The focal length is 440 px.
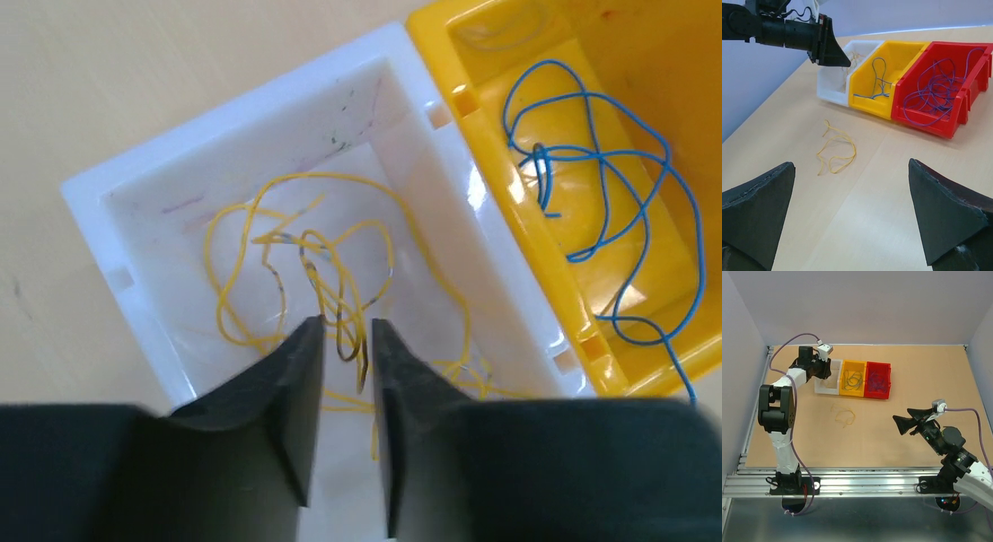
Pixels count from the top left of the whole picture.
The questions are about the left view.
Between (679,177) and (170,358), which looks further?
(679,177)

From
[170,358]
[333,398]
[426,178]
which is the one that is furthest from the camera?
[426,178]

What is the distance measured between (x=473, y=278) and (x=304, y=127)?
0.276 ft

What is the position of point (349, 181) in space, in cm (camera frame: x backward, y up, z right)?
(-21.3, 4.6, -0.7)

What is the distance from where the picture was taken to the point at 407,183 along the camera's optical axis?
0.198 metres

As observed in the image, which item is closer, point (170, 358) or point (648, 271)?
point (170, 358)

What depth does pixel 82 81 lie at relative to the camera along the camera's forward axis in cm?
20.8

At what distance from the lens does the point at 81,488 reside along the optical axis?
31mm

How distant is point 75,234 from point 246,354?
0.098 metres

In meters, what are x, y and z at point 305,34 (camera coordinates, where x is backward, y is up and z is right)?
(-0.216, 0.119, -0.029)

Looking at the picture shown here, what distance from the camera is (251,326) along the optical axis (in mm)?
208

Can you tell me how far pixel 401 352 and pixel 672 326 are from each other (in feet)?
0.523

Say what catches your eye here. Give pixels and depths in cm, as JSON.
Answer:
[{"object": "white bin", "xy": [123, 181], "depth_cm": 13.4}]

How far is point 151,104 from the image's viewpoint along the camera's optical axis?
0.210m

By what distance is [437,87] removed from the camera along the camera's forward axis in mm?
139

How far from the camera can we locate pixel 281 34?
21.5cm

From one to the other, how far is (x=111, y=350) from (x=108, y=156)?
91mm

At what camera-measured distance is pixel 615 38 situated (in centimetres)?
20.1
